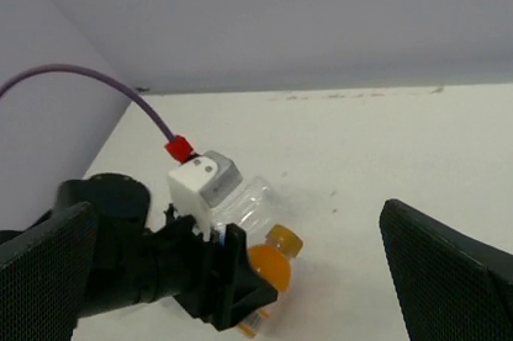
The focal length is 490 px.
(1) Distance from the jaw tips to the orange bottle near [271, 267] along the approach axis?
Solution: Approx. 14.4 centimetres.
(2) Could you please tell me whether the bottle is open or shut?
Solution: Shut, with its cap on
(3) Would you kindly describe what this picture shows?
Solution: A black robotic gripper with a white device and a purple cable attached is at a bottle with an orange-yellow cap above a pale surface, with two dark textured fingers at the edges of the view.
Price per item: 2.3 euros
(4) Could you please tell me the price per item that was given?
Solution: 2.3 euros
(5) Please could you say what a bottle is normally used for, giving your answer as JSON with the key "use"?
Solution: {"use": "holding and pouring liquids"}
